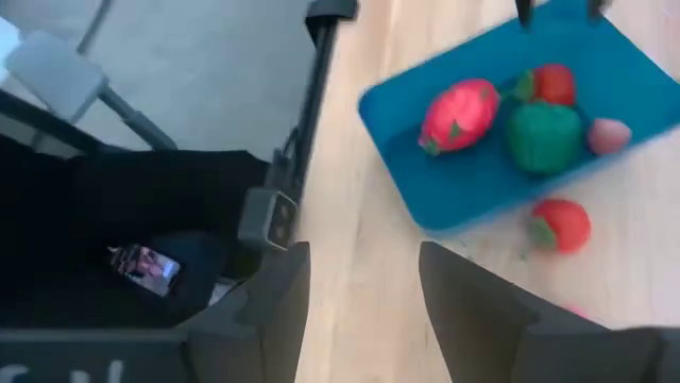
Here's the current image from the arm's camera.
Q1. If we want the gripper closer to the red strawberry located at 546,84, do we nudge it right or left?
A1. right

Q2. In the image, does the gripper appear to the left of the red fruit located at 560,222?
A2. yes

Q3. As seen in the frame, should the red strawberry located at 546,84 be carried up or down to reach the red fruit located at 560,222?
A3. down

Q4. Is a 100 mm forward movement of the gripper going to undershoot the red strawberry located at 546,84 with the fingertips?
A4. yes

